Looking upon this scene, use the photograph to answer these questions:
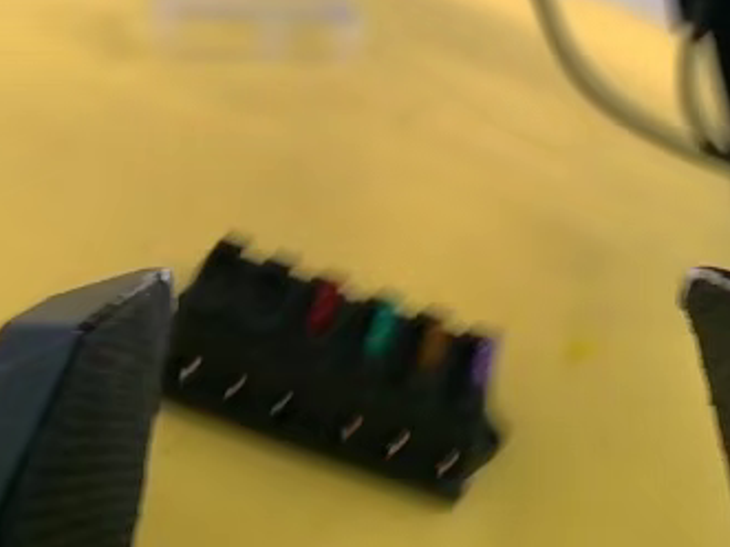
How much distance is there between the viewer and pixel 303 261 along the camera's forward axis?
11.50 inches

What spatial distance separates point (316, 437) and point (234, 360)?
1.21 inches

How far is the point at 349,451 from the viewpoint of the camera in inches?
9.44

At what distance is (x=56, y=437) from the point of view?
67 mm

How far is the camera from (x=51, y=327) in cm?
7.6

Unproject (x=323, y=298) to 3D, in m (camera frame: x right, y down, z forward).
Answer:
(-0.012, 0.007, 0.246)

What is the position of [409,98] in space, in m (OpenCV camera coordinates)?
(0.020, -0.078, 0.388)

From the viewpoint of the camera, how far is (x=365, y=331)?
243mm

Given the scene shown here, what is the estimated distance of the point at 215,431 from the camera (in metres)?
0.238

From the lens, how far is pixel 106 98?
325mm

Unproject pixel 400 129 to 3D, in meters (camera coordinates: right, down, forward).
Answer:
(0.015, -0.061, 0.368)

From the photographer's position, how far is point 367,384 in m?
0.234

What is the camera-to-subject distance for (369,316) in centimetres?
24.7
